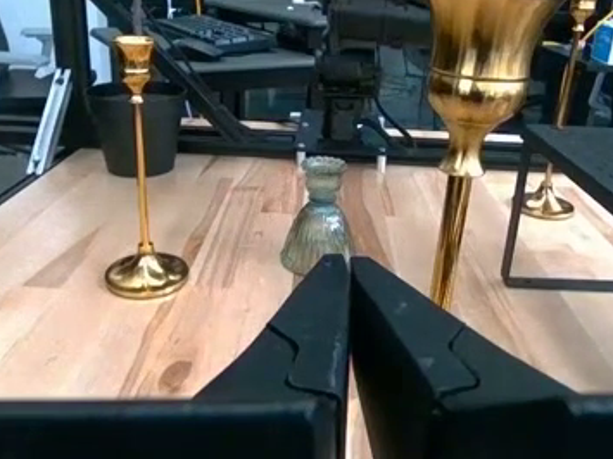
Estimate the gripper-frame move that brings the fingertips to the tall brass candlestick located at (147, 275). Left 5.4 inches / down 6.8 inches / forward 11.7 inches.
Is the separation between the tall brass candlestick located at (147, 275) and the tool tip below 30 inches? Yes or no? Yes.
